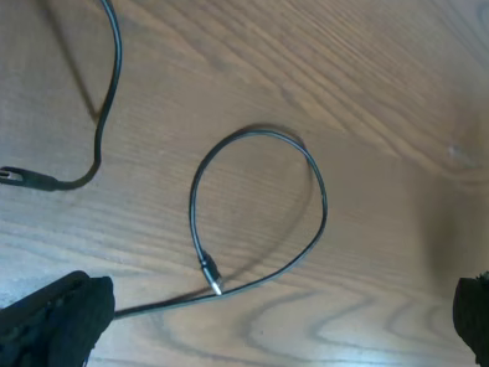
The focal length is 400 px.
The lateral shift required before the jaws line up with the small plug at pixel column 11, row 176 is 183 mm to the left.
The depth of the small plug at pixel column 11, row 176 is 268 mm.
